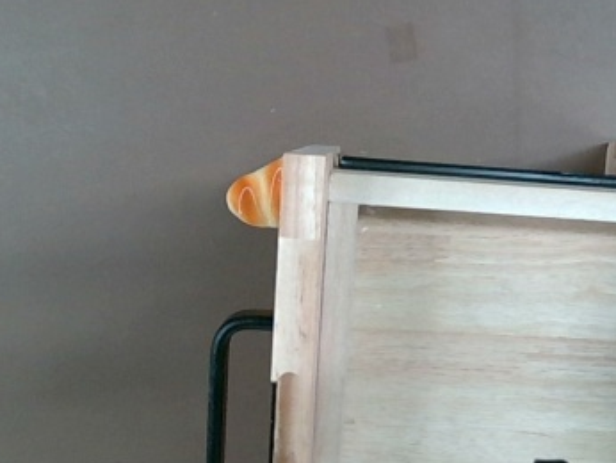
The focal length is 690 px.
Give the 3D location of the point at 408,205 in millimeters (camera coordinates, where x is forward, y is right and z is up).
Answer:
(290, 43, 11)

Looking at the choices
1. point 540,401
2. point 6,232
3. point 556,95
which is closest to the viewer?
point 540,401

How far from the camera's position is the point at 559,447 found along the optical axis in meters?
0.380

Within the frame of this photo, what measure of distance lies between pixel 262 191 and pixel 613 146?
11.37 inches

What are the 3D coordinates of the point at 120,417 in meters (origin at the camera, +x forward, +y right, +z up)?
(0.616, -0.160, -0.160)

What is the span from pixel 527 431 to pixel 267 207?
266mm

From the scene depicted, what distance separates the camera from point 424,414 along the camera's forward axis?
14.97 inches

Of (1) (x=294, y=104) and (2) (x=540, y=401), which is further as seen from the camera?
(1) (x=294, y=104)

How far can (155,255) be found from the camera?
0.594 meters

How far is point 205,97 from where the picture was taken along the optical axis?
0.573 m

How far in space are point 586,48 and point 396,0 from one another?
0.161 m

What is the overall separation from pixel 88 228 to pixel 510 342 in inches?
14.70

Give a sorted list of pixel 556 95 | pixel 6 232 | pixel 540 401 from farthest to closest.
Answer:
1. pixel 6 232
2. pixel 556 95
3. pixel 540 401

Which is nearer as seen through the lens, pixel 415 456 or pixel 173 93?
pixel 415 456

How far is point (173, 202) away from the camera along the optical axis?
587mm

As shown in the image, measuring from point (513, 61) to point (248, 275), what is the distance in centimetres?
28.3

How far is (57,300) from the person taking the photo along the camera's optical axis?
1.985ft

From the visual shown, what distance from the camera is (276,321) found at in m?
0.276

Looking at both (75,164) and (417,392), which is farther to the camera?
(75,164)

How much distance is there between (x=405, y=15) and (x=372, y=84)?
61 millimetres

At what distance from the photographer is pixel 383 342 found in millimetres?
373

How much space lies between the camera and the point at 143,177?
58.6 cm

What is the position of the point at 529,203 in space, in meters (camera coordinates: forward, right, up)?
(0.291, 0.096, 0.012)
